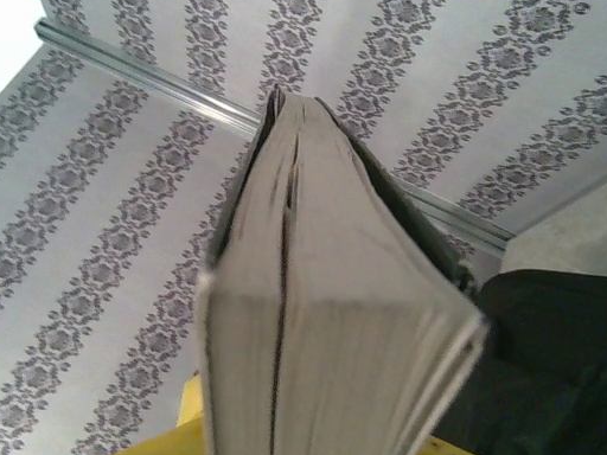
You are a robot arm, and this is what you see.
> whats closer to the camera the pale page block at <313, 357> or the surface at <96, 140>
pale page block at <313, 357>
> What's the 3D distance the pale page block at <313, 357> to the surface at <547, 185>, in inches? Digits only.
30.6
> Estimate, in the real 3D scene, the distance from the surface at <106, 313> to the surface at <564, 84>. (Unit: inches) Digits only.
27.9
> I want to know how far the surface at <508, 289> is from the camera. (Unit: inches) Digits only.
19.1
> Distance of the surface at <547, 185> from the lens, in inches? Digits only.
28.6
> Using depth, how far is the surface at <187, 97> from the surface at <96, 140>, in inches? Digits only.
7.1
